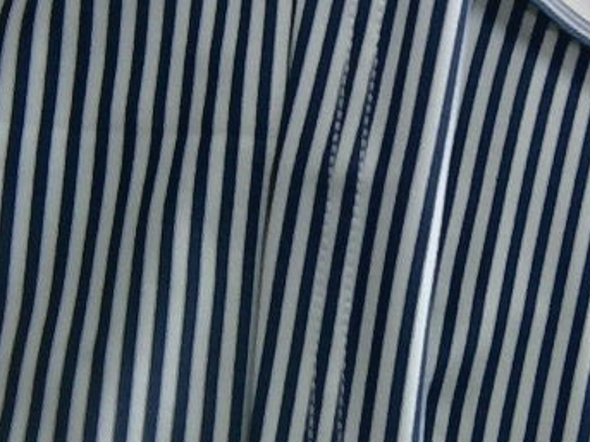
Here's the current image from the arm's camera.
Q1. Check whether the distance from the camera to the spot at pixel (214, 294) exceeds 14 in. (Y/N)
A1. N

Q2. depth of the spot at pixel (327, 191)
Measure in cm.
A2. It's 18.1 cm away.

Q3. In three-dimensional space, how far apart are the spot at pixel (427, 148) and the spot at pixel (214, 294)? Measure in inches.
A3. Roughly 2.3 in.

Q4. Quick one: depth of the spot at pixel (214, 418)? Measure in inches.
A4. 7.2 in, roughly.

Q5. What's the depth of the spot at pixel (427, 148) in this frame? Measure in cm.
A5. Maybe 17.8 cm.

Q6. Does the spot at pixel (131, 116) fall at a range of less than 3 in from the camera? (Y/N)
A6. N

